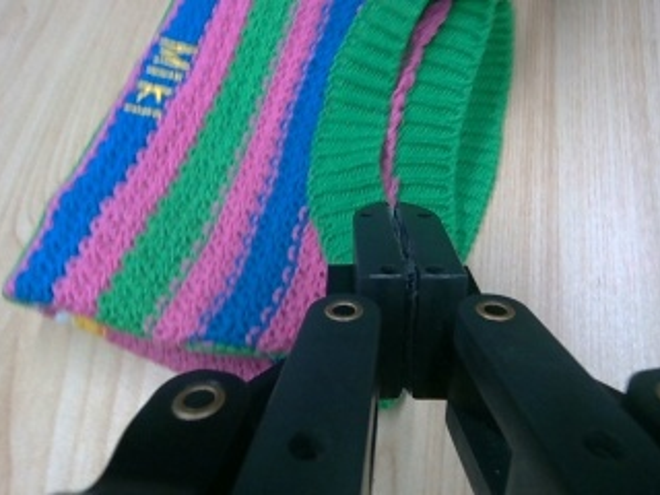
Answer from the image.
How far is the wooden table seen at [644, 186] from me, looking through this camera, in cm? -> It's about 13.2 centimetres away.
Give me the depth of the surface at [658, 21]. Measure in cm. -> I'd say 15.5 centimetres.
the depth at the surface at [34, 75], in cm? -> Roughly 23.2 centimetres from the viewpoint.
